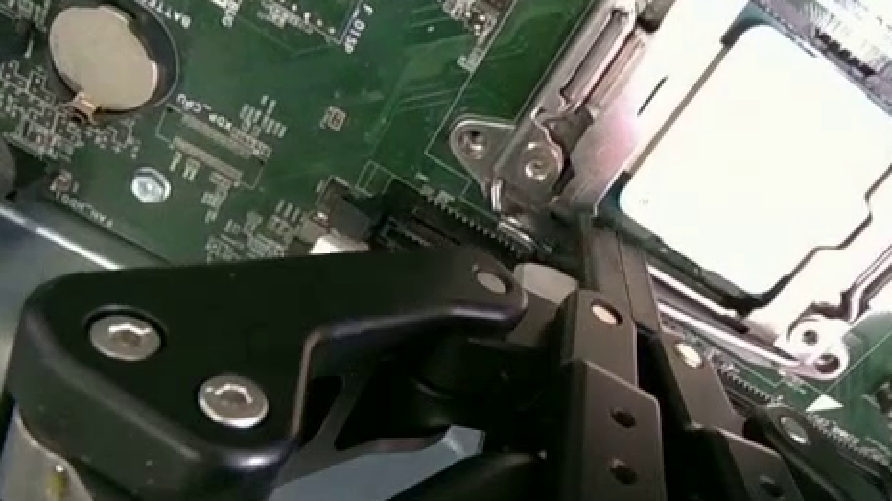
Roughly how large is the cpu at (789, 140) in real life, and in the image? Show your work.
True span ~ 4.3 cm
Edge pixels: (697, 264), (841, 72)
Span in the image = sqrt((841 - 697)**2 + (264 - 72)**2) = 240 px
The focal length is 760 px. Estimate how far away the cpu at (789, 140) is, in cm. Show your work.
Distance = focal length * true span / span in the image = 760 * 4.3 / 240 = 13.6 cm
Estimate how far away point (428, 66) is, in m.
0.143
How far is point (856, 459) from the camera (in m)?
0.185
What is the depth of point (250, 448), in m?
0.068
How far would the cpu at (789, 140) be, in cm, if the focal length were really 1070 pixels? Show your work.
Distance = focal length * true span / span in the image = 1070 * 4.3 / 240 = 19.2 cm
